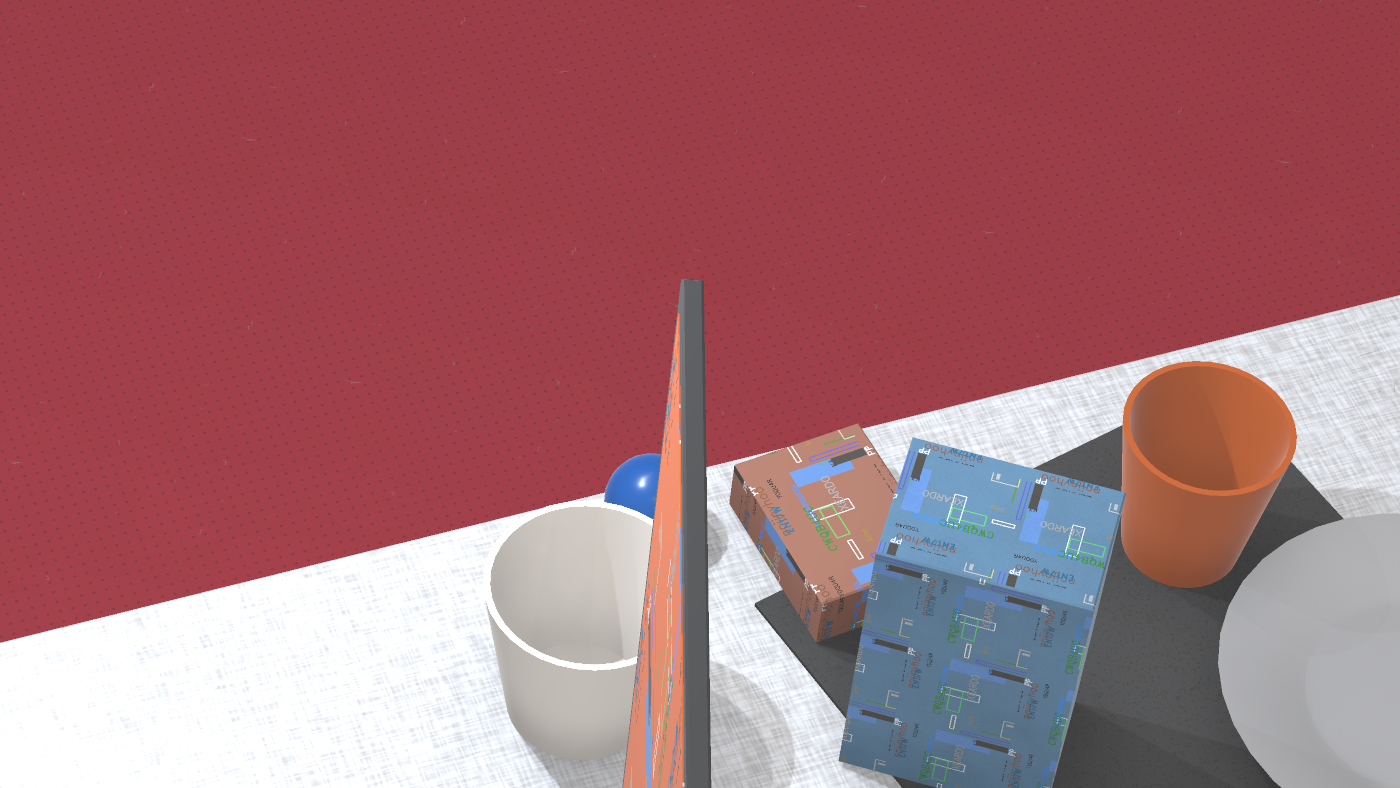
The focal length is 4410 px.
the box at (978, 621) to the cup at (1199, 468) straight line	0.23 m
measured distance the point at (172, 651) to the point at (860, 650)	0.31 m
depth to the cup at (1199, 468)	2.01 m
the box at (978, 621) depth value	1.81 m
